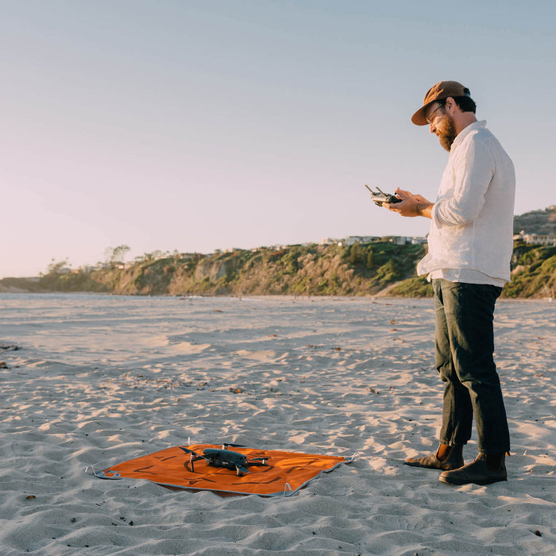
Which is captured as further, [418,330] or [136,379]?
[418,330]

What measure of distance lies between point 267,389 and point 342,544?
4.18 metres

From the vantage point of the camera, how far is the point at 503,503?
271 cm

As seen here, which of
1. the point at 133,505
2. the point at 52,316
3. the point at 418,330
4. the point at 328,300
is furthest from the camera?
the point at 328,300

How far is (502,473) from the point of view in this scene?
10.0 ft

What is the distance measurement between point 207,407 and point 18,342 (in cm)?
685

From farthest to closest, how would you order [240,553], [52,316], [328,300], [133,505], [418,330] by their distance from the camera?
[328,300] > [52,316] > [418,330] > [133,505] > [240,553]

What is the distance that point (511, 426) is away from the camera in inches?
174

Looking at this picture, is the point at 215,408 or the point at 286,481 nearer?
the point at 286,481

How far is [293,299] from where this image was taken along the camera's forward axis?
42.5 m

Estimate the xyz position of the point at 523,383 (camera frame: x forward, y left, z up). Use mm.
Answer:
(6523, -3387, -1450)

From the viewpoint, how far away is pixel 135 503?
280 centimetres

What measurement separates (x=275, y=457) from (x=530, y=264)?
1876 inches

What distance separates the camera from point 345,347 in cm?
1027

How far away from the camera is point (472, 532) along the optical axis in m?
2.38

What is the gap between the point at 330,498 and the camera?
2.78m

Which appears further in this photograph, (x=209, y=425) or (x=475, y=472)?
(x=209, y=425)

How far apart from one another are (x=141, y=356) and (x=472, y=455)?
6764mm

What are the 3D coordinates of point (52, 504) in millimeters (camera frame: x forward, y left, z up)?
(2695, 1286, -1291)

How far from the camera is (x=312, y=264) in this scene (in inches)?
2842

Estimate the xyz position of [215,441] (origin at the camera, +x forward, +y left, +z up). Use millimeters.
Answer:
(4152, 547, -1431)

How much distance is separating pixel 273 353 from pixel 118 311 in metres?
13.9

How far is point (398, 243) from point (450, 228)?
7406 cm
